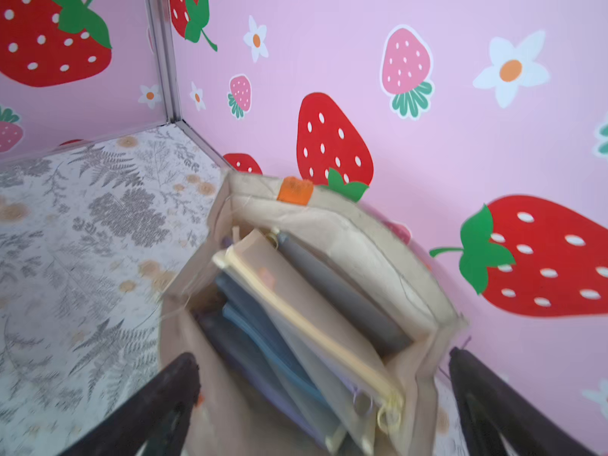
The camera is separated from the surface at 111,147 by 60 cm.
The camera is separated from the pouch located at 297,300 by 27 cm.
The camera is separated from the surface at 548,238 by 28 cm.
The camera is separated from the surface at 406,271 by 30 cm.
The camera is separated from the surface at 160,242 by 50 cm.
The camera is separated from the surface at 540,281 by 30 cm.
